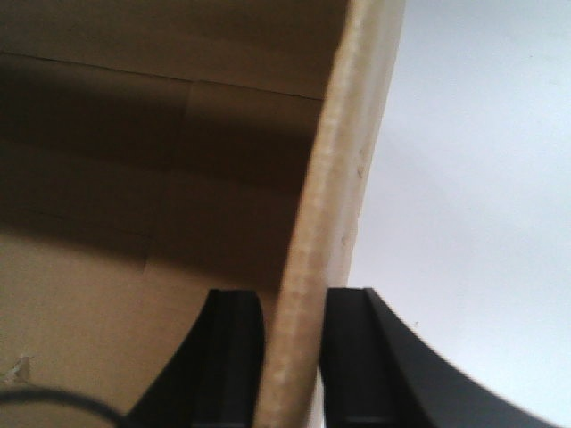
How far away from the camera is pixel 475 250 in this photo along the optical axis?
320 mm

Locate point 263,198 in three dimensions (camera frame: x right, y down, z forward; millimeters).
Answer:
(-18, -1, 343)

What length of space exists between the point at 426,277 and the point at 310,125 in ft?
0.46

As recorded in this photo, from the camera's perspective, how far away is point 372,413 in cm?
7.5

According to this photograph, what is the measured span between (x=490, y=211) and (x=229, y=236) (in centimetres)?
19.1

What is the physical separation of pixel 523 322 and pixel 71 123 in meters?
0.39

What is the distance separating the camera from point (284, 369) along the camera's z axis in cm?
8.4

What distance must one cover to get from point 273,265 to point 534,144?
0.683ft

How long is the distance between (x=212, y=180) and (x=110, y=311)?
126mm

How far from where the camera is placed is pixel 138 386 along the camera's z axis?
322mm

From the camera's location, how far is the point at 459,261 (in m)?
0.32

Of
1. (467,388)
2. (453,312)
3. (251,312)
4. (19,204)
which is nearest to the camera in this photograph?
(467,388)

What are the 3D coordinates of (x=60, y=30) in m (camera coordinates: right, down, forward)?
(-0.169, -0.126, 0.336)

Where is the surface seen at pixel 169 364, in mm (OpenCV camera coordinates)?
(-22, 32, 86)

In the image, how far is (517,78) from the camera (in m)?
0.34

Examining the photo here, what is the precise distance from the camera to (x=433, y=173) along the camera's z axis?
0.33 meters

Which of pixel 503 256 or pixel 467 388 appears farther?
pixel 503 256

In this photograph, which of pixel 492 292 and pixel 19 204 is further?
pixel 19 204

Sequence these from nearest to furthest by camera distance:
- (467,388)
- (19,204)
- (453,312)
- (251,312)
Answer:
(467,388), (251,312), (453,312), (19,204)

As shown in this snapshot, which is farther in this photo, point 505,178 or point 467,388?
point 505,178

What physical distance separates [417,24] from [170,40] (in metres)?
0.19

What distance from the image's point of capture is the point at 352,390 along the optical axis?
7.9 centimetres

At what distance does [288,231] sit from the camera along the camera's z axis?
13.09 inches
